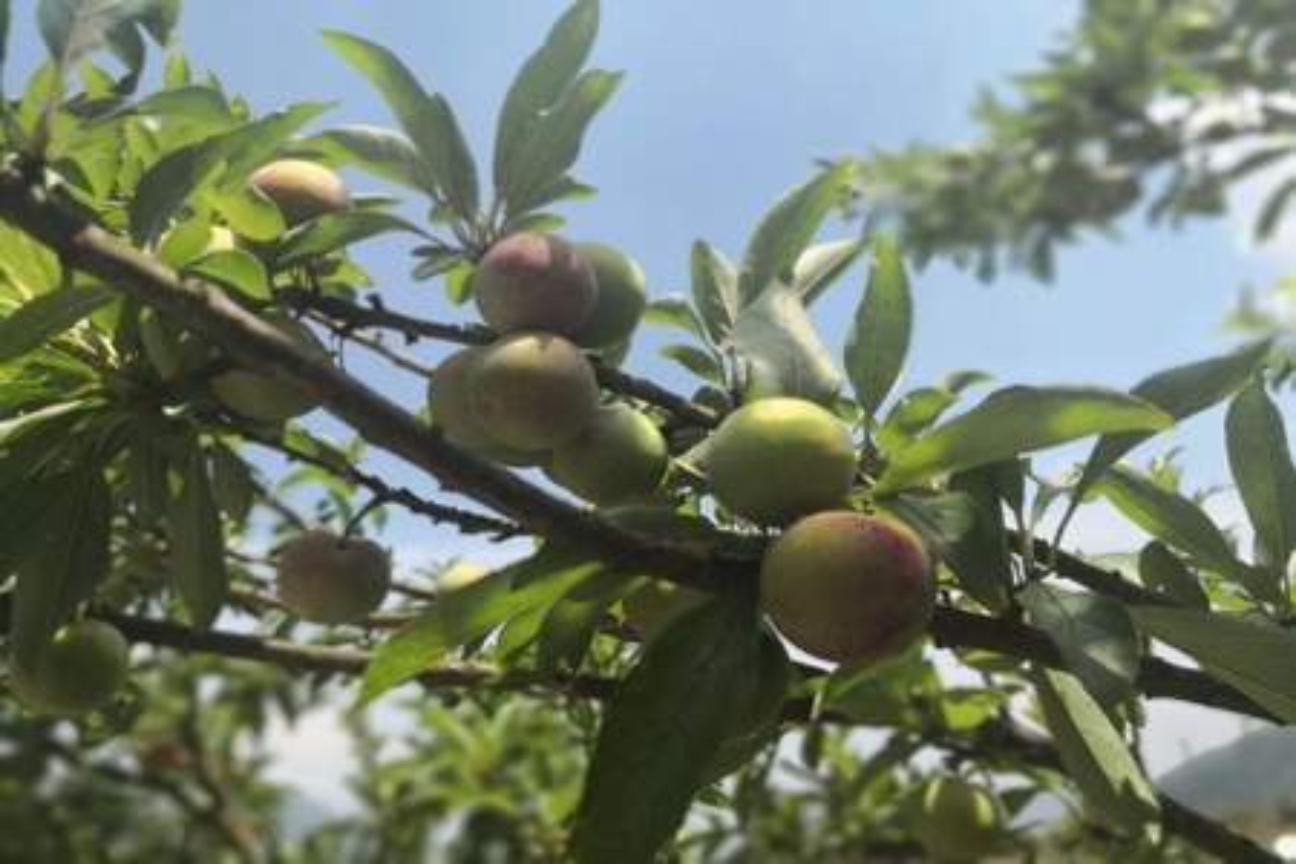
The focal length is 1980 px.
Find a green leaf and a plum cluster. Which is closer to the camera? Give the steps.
Green leaf: pixel (1018, 430), depth ≈ 44.5 cm
Plum cluster: pixel (551, 370), depth ≈ 49.5 cm
Depths: 44.5 < 49.5
Answer: green leaf
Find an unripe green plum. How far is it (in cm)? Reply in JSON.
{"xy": [848, 586], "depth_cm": 42.6}
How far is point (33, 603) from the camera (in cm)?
54.2
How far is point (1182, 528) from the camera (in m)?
0.528
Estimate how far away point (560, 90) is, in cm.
56.4
